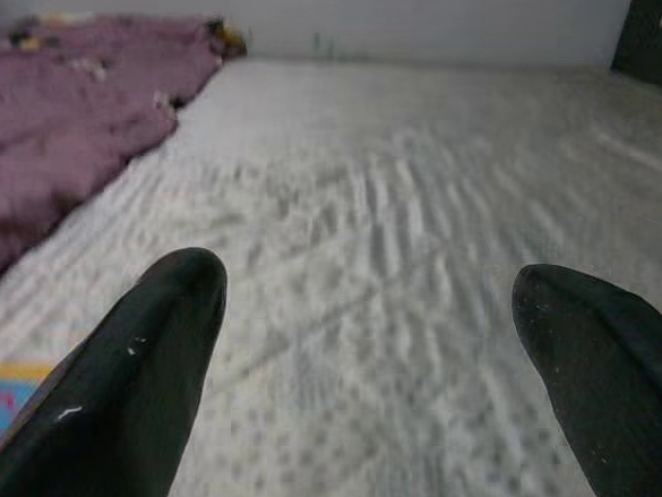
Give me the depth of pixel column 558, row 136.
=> 797 mm
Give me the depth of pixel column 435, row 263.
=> 443 mm
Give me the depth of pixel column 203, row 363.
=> 92 mm
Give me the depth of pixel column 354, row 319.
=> 370 mm
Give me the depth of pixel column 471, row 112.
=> 903 mm
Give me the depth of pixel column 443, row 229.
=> 499 mm
